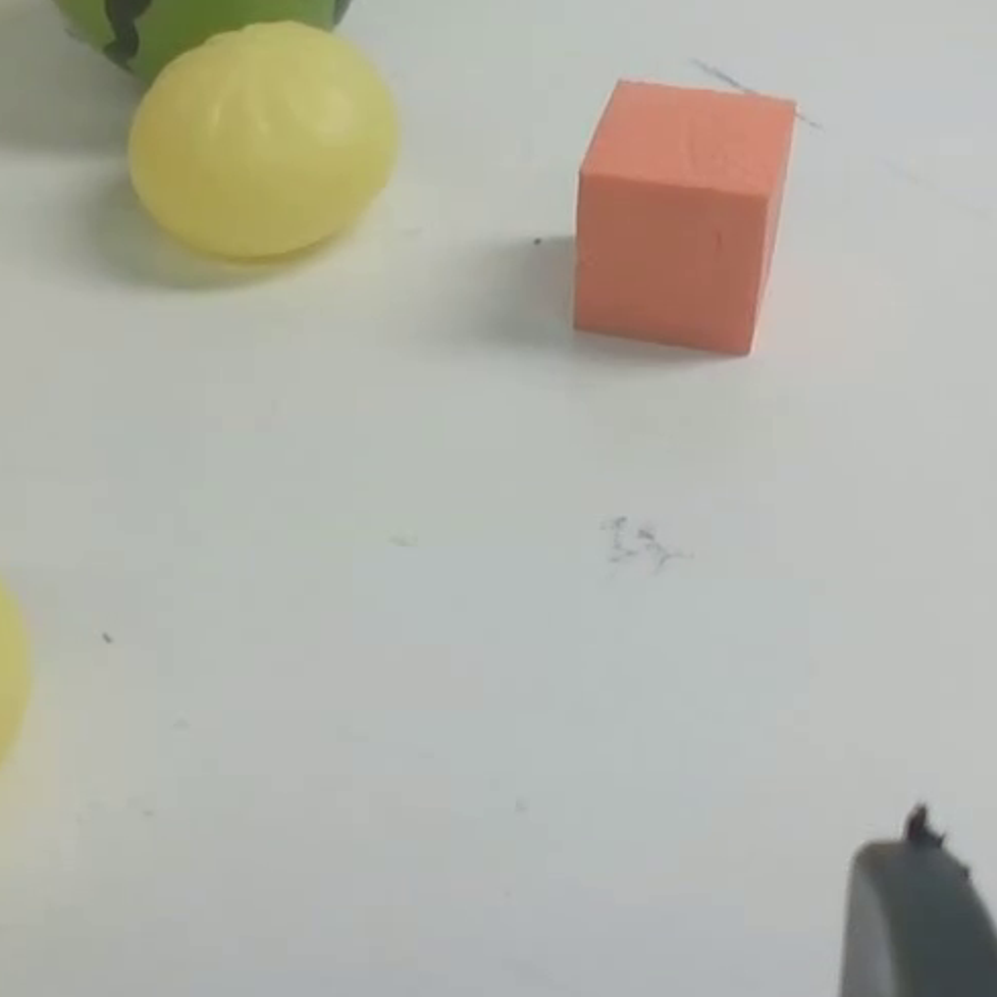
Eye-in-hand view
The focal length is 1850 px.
How wide must the gripper open to fit around the orange cube in cm? Format: JSON

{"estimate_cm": 3.5}

What's the z-distance of the orange cube from the camera in cm? Format: JSON

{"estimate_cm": 32.3}

